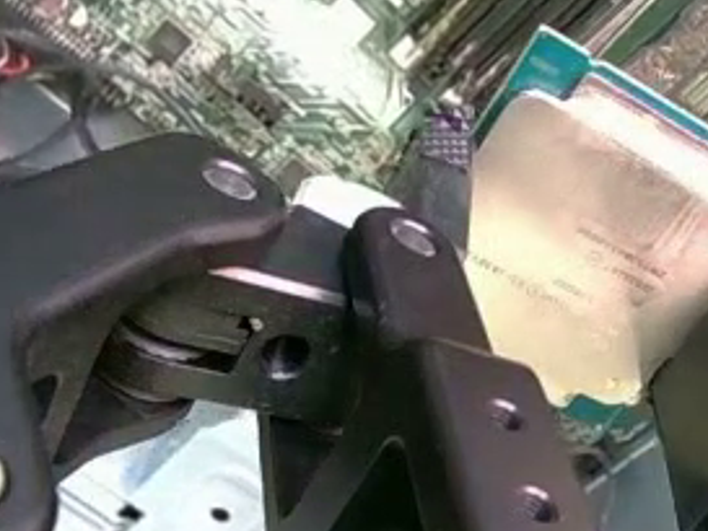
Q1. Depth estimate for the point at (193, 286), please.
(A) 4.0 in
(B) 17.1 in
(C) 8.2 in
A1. A

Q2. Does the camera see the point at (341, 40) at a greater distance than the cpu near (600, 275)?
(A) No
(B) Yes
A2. B

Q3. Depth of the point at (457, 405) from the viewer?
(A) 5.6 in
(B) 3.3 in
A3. B

